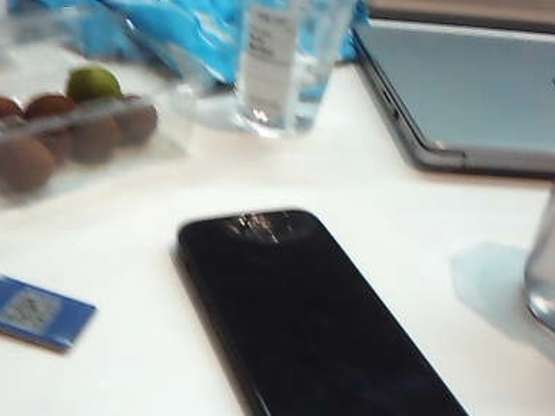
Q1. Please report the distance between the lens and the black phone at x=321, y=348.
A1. Approximately 279 mm

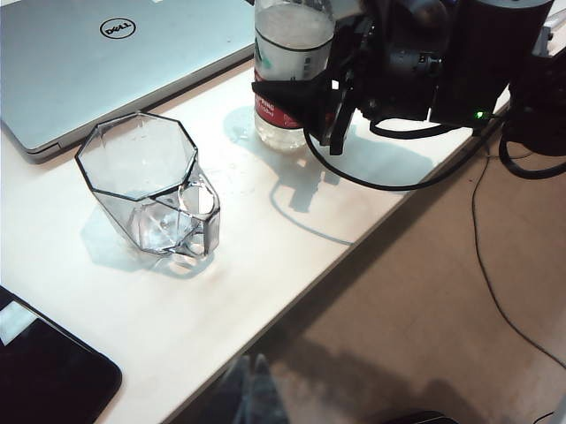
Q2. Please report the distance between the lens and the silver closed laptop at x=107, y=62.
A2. Approximately 445 mm

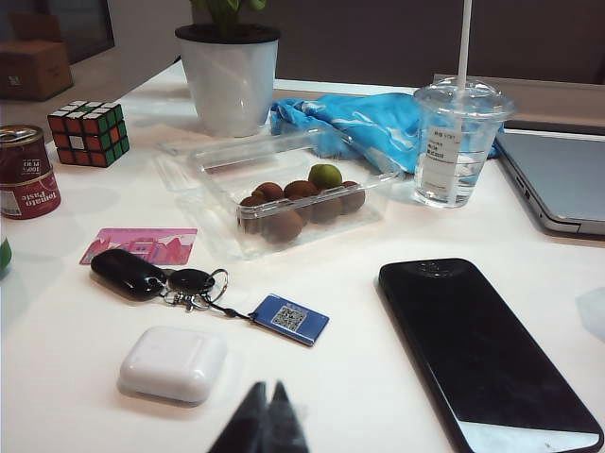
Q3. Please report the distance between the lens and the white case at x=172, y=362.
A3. Approximately 247 mm

